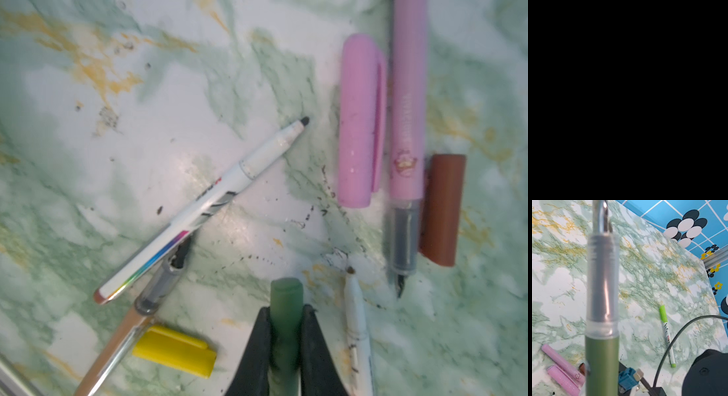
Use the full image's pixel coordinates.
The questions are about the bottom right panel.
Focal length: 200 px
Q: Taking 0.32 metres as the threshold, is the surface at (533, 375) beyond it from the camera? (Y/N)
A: N
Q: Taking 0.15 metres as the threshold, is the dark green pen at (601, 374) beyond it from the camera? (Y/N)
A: N
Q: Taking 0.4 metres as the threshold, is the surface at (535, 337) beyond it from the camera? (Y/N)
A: N
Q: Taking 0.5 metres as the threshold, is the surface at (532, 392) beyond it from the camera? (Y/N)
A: N
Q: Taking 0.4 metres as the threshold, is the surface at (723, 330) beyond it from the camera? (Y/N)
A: Y
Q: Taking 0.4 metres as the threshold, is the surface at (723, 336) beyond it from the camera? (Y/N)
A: Y
